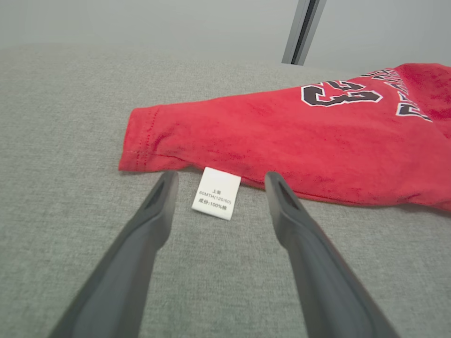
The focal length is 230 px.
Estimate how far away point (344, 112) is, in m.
0.22
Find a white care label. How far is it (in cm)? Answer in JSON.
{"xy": [220, 183], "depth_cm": 15.9}
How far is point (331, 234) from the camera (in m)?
0.15
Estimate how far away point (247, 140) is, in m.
0.17
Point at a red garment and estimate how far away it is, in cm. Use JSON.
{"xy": [387, 137], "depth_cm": 18.9}
